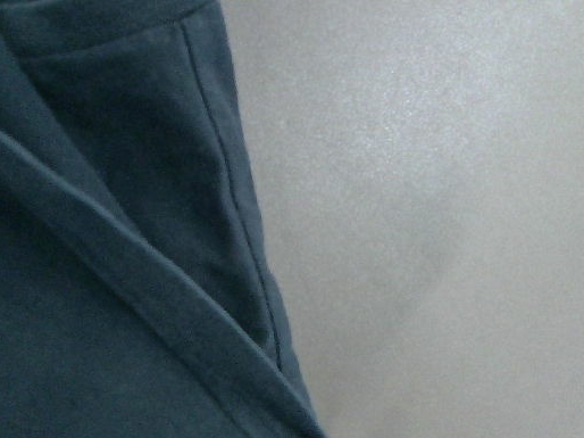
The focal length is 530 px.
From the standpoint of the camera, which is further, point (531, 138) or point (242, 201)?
point (531, 138)

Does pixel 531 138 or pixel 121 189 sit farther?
pixel 531 138

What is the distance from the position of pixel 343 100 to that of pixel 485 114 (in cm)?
5.9

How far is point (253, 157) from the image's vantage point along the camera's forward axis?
0.173m

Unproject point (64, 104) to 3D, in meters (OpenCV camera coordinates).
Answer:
(-0.065, -0.033, 0.150)

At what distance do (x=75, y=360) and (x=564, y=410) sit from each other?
0.615 feet

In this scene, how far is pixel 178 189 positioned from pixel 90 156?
1.07 inches

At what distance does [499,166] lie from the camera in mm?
202

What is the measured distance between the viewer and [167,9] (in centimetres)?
14.8

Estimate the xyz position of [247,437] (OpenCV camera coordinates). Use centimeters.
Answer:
(-1.4, 6.6, 16.0)

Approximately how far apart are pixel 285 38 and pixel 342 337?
0.104 meters

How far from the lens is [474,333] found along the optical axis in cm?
20.0

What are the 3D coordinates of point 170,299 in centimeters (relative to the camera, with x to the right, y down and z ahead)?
(-3.4, 2.3, 14.9)

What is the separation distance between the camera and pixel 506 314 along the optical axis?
0.671ft

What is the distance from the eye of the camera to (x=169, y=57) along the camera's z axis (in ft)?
0.487

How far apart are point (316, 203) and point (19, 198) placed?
9.0 cm

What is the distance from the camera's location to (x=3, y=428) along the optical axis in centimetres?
14.9

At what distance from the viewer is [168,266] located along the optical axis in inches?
5.80

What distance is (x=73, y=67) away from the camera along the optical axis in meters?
0.147

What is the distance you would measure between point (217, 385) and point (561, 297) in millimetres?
144
